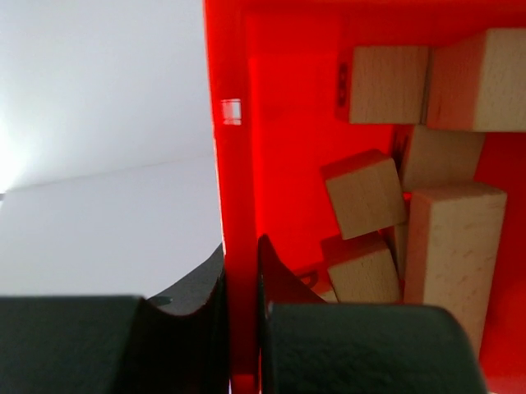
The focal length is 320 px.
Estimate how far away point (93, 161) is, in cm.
76.1
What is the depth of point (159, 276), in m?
0.663
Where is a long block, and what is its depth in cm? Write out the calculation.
Pixel: (362, 184)
Opposite edges: (332, 203), (398, 182)
Apparent size = sqrt((398 - 332)^2 + (203 - 182)^2) = 69 px
Real size ≈ 3.6 cm
Depth = focal length * real size / apparent size = 320 * 3.6 / 69 = 16.7 cm
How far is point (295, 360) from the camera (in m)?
0.030
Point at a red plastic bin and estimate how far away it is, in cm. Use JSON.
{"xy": [273, 48], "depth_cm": 14.8}
